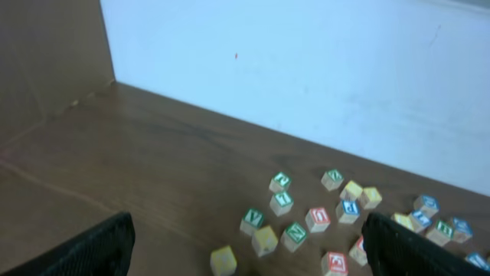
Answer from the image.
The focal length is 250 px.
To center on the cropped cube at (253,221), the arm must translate right.
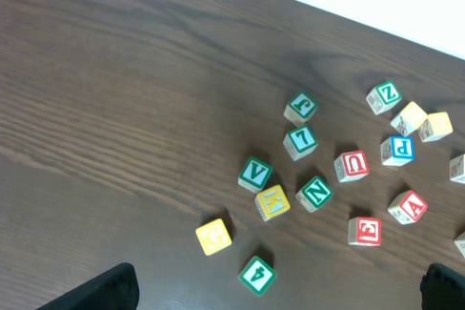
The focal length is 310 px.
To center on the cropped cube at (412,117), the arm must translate right.
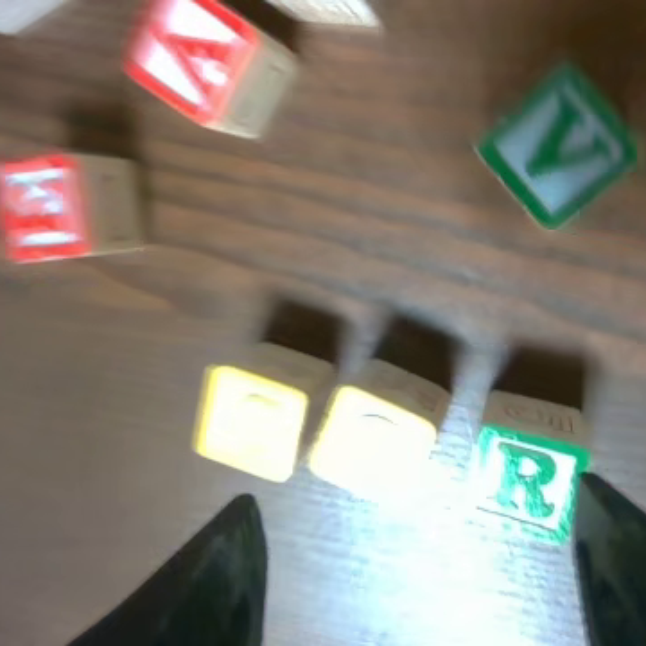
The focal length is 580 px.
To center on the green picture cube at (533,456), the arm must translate right.
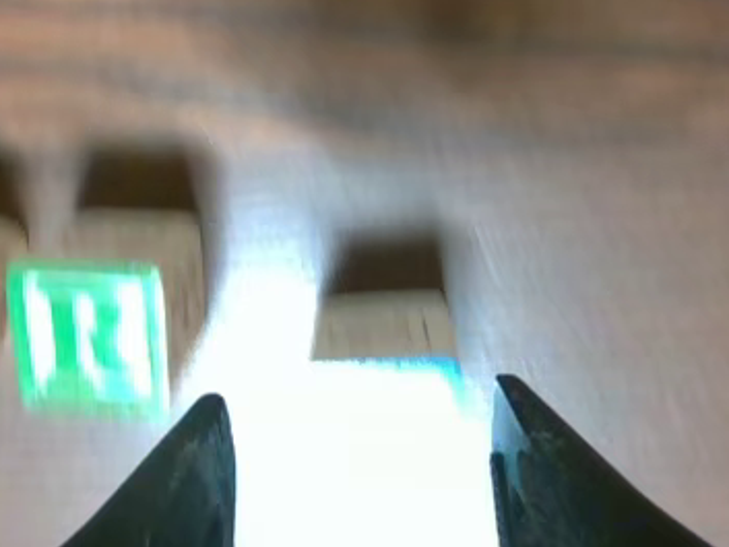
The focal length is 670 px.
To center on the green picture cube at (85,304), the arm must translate left.
